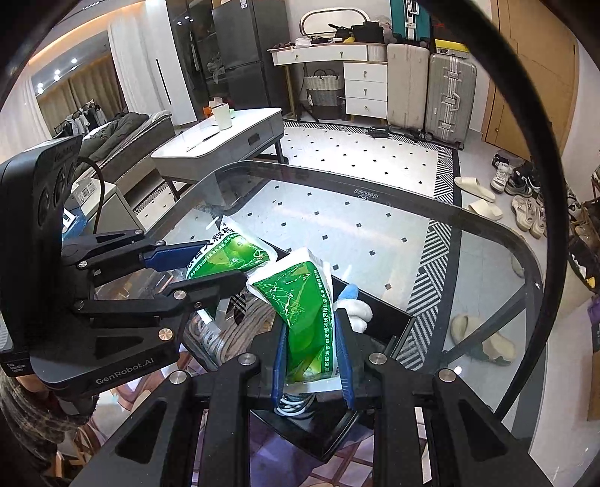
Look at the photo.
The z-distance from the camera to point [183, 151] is 867 millimeters.
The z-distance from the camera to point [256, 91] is 1705 millimeters.
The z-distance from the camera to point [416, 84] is 1145 millimeters.
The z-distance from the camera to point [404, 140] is 1418 millimeters.
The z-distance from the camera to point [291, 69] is 1622 millimeters.
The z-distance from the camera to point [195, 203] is 450 millimeters.
